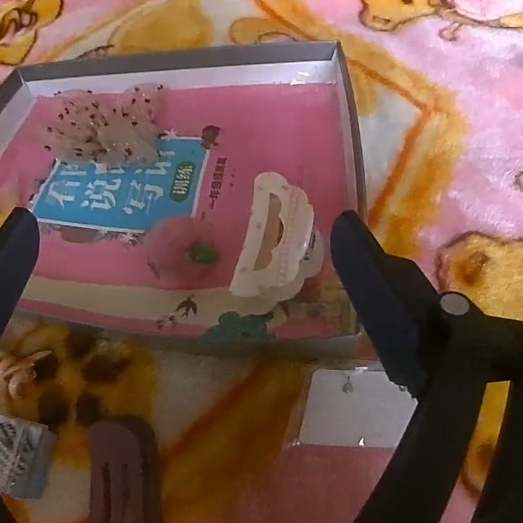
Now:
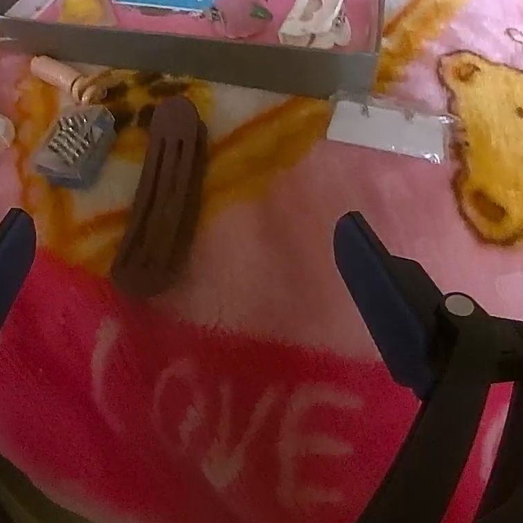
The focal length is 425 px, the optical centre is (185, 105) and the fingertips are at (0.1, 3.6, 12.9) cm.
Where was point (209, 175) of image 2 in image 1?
[164, 494]
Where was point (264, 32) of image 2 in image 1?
[212, 273]
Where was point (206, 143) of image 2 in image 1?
[156, 454]
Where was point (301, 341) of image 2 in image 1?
out of view
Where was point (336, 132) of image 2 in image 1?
[312, 428]
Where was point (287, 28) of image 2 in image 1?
[239, 287]
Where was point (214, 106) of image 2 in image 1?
[161, 394]
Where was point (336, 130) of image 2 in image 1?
[312, 423]
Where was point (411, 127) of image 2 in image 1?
[405, 402]
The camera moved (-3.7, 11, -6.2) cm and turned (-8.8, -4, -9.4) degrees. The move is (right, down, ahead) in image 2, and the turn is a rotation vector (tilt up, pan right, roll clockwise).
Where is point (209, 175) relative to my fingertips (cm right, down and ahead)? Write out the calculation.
Match in image 1: (164, 494)
Lens distortion: too large to triangulate
Estimated depth ≈ 21.8 cm
Right of the camera = (x − centre x) × depth ÷ focal length = (209 − 185) × 21.8 ÷ 425 = 1.2 cm
Down from the camera = (y − centre y) × depth ÷ focal length = (175 − 105) × 21.8 ÷ 425 = 3.6 cm
Offset = (right, down, depth) − fingertips = (1.2, 3.6, 21.8) − (0.1, 3.6, 12.9) = (1.1, 0.0, 8.9) cm
Between the fingers? no
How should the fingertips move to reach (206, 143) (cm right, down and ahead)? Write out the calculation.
Match in image 1: (156, 454)
Lens distortion: too large to triangulate
Estimated depth ≈ 22.9 cm
Right of the camera = (x − centre x) × depth ÷ focal length = (206 − 185) × 22.9 ÷ 425 = 1.1 cm
Down from the camera = (y − centre y) × depth ÷ focal length = (143 − 105) × 22.9 ÷ 425 = 2.0 cm
Offset = (right, down, depth) − fingertips = (1.1, 2.0, 22.9) − (0.1, 3.6, 12.9) = (1.0, -1.6, 10.0) cm
Between the fingers? no
